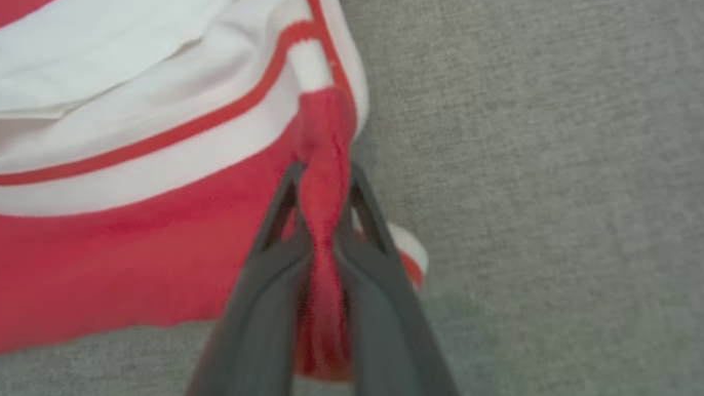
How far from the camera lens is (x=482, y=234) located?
0.13 metres

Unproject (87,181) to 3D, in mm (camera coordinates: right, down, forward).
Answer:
(-70, -4, 131)

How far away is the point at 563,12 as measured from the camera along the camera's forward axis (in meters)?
0.14

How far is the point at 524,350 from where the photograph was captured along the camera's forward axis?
12.6cm

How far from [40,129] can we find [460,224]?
0.11 meters

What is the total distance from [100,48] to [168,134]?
32mm

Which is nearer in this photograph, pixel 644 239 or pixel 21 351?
pixel 644 239

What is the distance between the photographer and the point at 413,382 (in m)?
0.06

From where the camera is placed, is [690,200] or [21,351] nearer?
[690,200]

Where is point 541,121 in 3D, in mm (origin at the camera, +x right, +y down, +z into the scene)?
(50, -20, 133)

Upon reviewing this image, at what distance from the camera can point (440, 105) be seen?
0.14 meters

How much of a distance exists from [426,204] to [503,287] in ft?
0.09

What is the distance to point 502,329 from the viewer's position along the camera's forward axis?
0.418 ft

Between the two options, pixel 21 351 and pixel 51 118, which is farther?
pixel 21 351

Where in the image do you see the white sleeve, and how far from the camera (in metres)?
(105, 61), 0.129 metres

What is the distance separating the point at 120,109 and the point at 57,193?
0.03 meters

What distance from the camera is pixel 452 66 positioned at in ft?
0.45

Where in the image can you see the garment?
(330, 173)

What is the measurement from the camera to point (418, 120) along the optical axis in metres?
0.14
